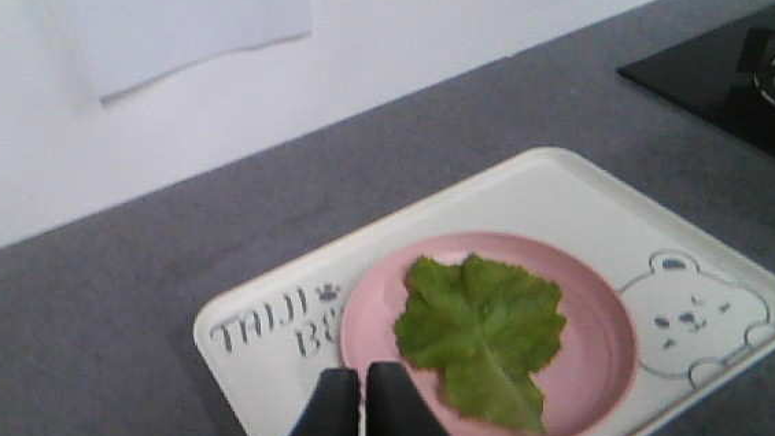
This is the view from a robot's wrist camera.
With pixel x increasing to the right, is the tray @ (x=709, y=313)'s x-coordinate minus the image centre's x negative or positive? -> Positive
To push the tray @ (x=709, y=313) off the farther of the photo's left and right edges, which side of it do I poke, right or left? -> Right
